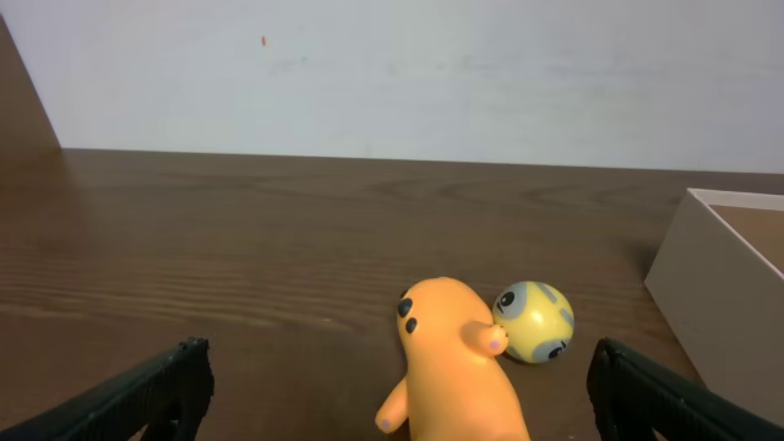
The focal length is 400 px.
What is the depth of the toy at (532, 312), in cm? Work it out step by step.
Physical size ≈ 5.7 cm
Edges: (519, 282), (551, 358)
Size in the image = √((551 - 519)² + (358 - 282)²) = 82 px
Distance from the camera = focal length · physical size / size in the image = 400 · 5.7 / 82 = 27.8 cm
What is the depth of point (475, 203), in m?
0.501
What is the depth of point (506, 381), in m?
0.218
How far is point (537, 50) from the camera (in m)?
0.524
